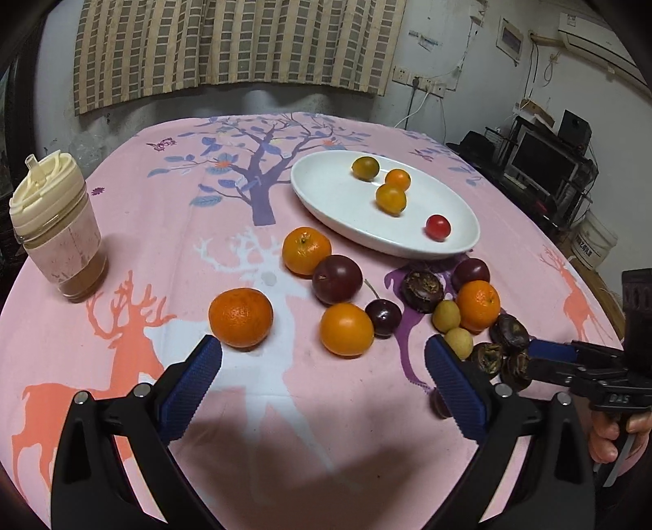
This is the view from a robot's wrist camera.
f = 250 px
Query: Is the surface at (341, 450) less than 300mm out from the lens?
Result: yep
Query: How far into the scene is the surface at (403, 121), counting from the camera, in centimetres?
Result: Looks like 109.7cm.
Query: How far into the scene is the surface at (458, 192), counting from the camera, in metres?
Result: That's 0.422m.
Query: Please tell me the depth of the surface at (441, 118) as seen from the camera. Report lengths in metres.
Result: Somewhere near 1.112m.
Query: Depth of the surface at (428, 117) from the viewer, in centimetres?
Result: 109.7cm, roughly.
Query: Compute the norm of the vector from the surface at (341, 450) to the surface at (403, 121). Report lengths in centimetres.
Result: Just about 137.4cm.
